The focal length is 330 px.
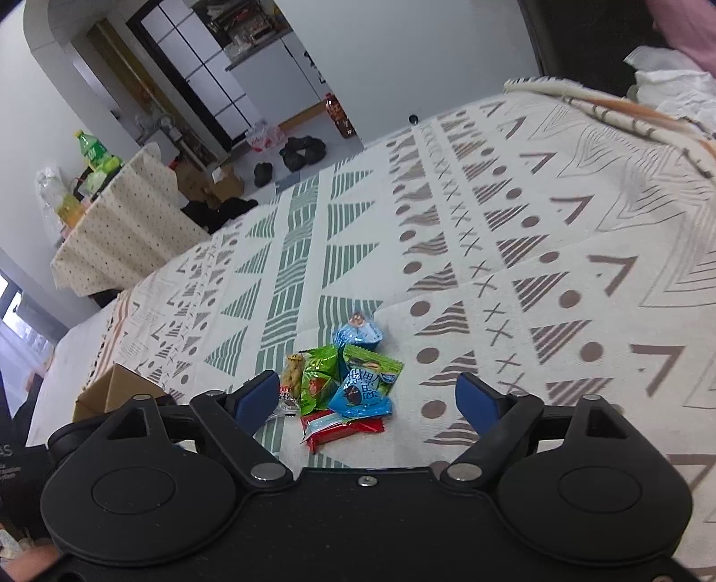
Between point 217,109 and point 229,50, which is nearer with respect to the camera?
point 229,50

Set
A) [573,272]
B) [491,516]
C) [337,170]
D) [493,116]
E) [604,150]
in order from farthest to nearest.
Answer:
[337,170], [493,116], [604,150], [573,272], [491,516]

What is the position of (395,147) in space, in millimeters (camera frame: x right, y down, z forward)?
(43, -225, 476)

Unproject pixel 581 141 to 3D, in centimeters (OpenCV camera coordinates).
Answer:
(23.1, -16.5, 27.8)

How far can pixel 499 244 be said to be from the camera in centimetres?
28.0

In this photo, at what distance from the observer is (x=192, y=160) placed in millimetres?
2597

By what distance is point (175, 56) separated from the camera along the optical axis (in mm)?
2145

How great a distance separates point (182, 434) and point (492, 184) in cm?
35.1

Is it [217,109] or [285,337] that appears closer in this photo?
[285,337]

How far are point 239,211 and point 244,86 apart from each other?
135.0cm

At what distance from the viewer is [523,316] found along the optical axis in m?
0.234

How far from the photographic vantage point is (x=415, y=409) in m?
0.233

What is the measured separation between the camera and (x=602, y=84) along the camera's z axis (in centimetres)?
31.9

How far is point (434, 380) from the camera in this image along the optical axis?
0.241 metres

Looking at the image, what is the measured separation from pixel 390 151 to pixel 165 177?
823 mm

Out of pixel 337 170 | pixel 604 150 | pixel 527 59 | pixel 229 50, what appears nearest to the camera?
pixel 604 150

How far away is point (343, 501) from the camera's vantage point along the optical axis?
0.164 ft

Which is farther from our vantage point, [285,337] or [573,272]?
[285,337]

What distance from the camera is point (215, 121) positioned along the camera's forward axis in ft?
9.060

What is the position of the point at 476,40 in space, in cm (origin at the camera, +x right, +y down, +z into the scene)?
(45.6, -106.0, 103.6)

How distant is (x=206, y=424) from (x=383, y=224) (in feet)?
1.093

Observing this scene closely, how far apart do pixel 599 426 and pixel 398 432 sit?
17.4 cm

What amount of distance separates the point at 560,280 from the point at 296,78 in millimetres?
2597
